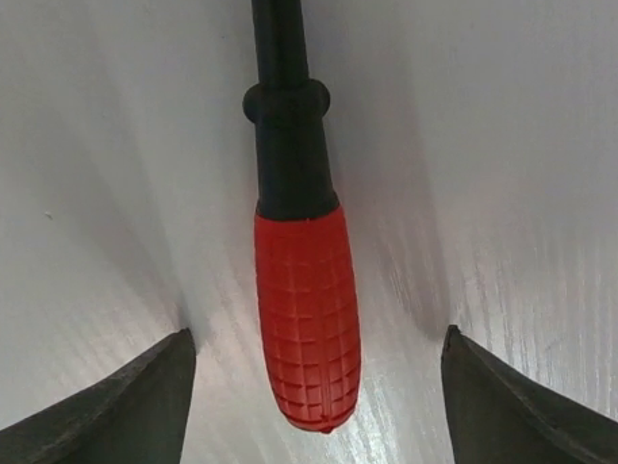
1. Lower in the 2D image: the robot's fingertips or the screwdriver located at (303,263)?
The robot's fingertips
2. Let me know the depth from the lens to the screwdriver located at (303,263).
About 11.8 cm
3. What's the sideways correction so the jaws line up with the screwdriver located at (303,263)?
Left: 0.2 cm
